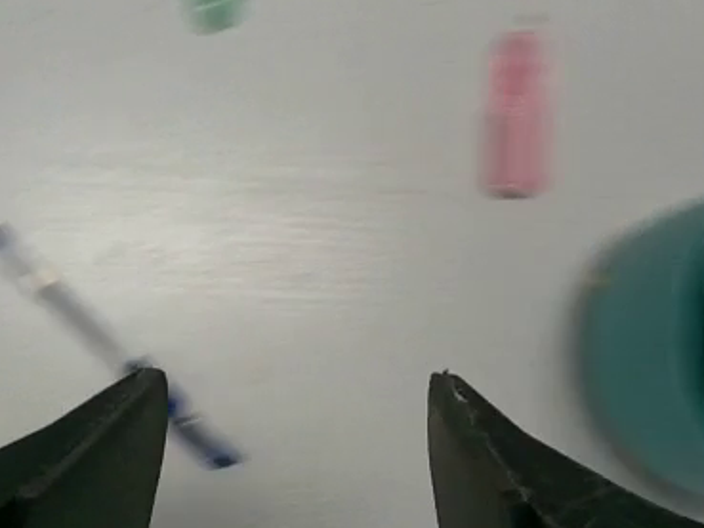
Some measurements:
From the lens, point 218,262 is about 34.5 cm away.
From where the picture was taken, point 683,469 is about 34.0 cm away.
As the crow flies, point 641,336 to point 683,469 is 6.8 cm.
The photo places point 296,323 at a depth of 35.1 cm.
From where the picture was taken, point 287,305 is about 35.1 cm away.
